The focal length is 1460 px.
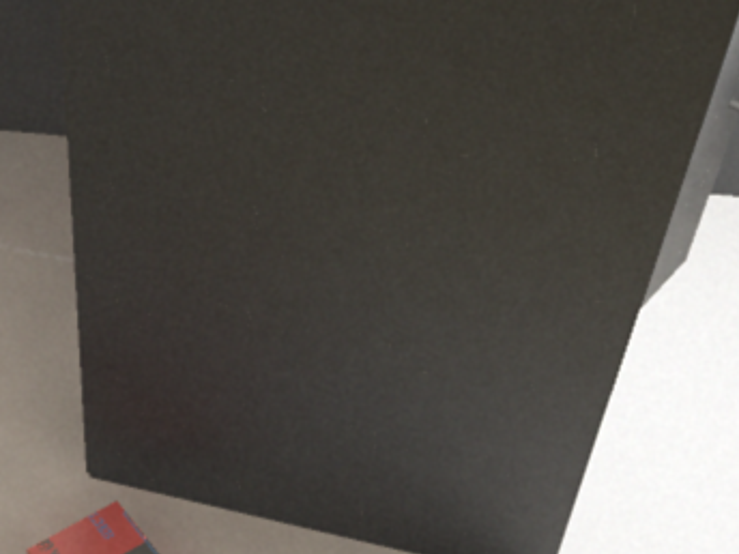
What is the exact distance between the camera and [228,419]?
970 millimetres

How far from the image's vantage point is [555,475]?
94.6 cm

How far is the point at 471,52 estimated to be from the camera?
0.734 meters

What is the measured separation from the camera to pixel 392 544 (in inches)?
40.58

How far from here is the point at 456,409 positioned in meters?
0.920

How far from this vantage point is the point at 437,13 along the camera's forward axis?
0.721m

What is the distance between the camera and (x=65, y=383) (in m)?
1.106

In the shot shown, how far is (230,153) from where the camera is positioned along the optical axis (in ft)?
2.647

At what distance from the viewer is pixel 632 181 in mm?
773
